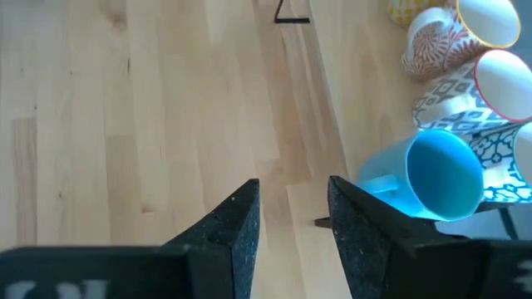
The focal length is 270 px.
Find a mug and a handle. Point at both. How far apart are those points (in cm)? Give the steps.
Mug: at (477, 100), depth ≈ 27.7 cm
Handle: at (459, 104), depth ≈ 28.6 cm
Offset in the image plane ≈ 1.3 cm
Depth offset = 28.6 - 27.7 = 0.9 cm
Straight-line distance = √(offset in the image plane² + depth offset²) = √(1.3² + 0.9²) = 1.6 cm
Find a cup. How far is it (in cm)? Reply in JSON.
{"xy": [421, 175], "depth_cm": 31.3}
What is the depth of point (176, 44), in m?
0.490
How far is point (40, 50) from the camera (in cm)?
44.0
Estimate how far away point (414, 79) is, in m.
0.394
